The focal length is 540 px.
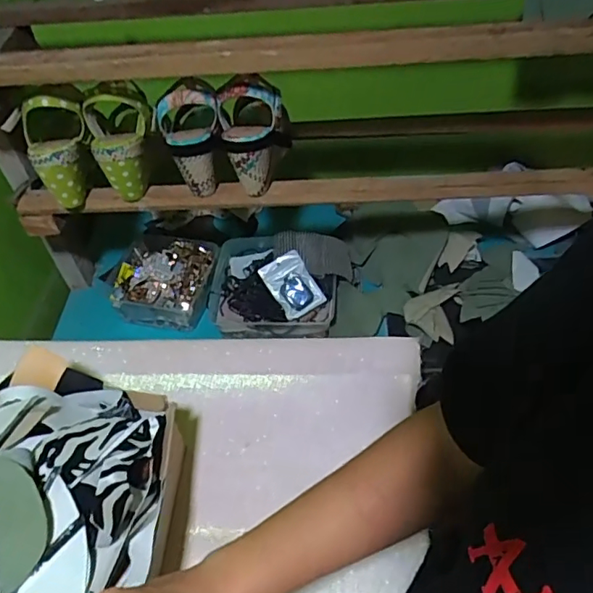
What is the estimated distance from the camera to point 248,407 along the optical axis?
64.4cm

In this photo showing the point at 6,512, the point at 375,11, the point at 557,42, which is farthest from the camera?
the point at 375,11

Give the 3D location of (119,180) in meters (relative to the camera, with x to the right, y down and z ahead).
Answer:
(-0.228, -0.150, 0.694)

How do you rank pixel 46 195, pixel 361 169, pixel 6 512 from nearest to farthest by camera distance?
pixel 6 512
pixel 46 195
pixel 361 169

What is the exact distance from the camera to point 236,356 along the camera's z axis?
2.249 feet

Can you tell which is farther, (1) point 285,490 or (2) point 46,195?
(2) point 46,195

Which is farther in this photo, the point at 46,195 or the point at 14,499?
the point at 46,195

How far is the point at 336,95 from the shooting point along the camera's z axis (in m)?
0.72

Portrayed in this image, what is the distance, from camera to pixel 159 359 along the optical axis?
701mm

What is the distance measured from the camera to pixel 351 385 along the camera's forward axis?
26.16 inches

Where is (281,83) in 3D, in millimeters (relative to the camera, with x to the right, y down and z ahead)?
(-19, -269, 679)

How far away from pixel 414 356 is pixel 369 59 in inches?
13.89

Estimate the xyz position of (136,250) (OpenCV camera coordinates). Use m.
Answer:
(-0.277, -0.080, 0.933)

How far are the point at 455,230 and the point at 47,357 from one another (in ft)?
2.25

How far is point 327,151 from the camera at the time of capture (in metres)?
0.93

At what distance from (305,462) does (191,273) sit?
1.308 feet

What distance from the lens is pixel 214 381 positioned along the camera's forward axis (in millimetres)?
671

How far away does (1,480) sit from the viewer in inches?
17.50

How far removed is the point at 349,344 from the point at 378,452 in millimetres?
293

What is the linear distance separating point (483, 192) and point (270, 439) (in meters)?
0.42

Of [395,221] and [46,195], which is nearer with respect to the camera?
[46,195]

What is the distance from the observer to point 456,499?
1.215 feet

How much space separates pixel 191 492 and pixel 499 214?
670mm
